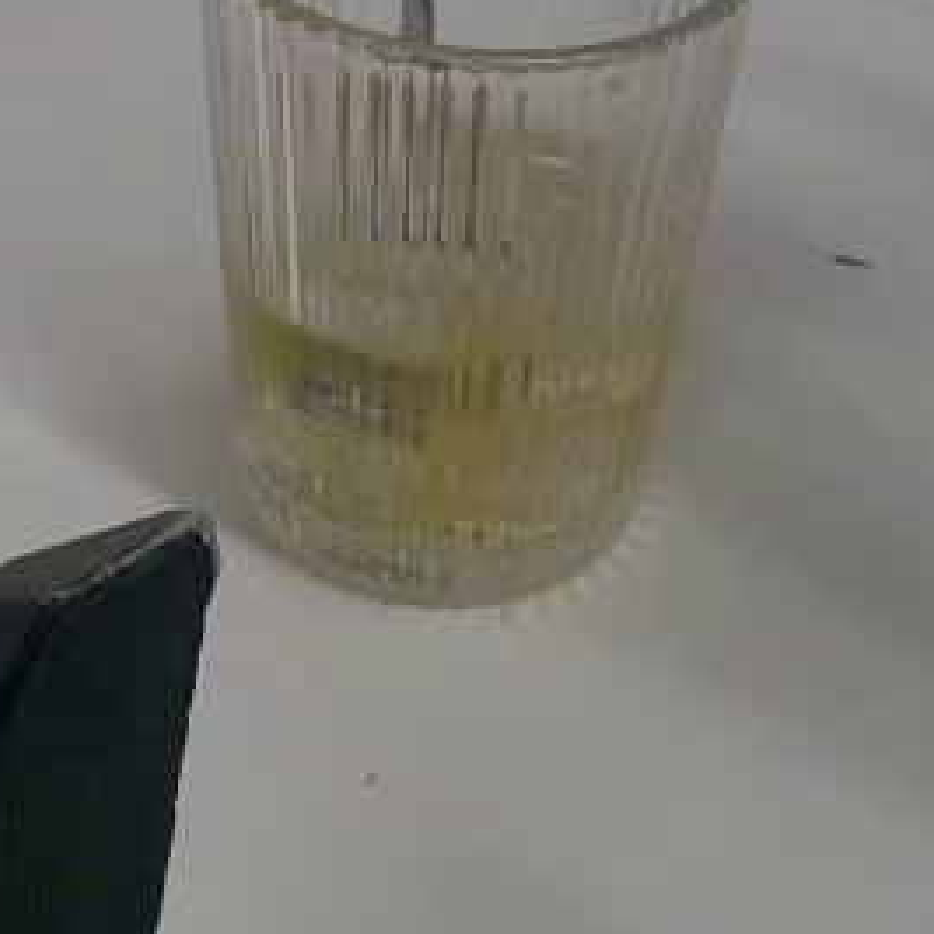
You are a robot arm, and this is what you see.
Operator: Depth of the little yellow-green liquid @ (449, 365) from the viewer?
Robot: The depth is 179 mm.
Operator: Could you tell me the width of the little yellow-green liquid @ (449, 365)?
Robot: 60 mm wide.
